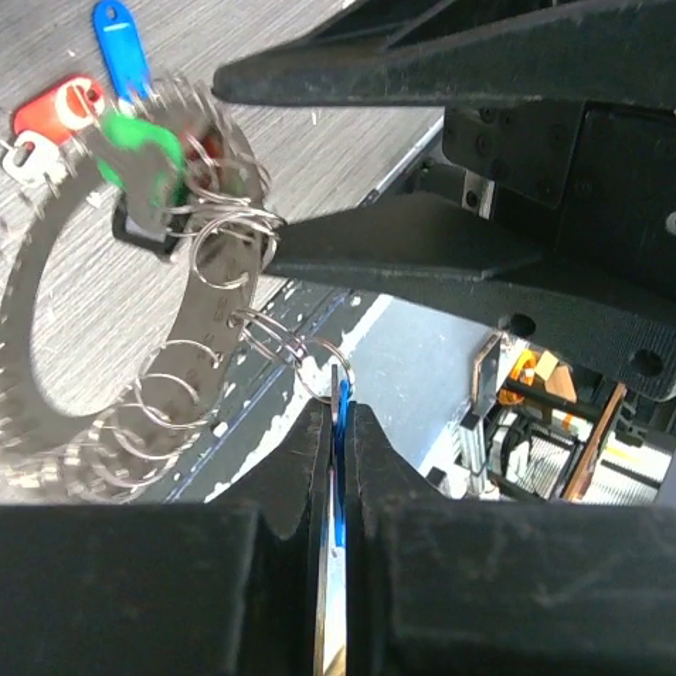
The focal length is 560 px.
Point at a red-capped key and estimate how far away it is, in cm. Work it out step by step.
Pixel: (60, 112)
Edges: (31, 131), (102, 89)
Size in pixels = √((102 - 31)² + (131 - 89)²) = 82 px
True size ≈ 4.2 cm
Depth = focal length · true size / size in pixels = 560 · 4.2 / 82 = 28.7 cm
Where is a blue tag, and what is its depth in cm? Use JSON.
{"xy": [112, 21], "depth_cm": 27.3}
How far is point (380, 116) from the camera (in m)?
0.479
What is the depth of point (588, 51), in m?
0.108
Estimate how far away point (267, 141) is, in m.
0.385
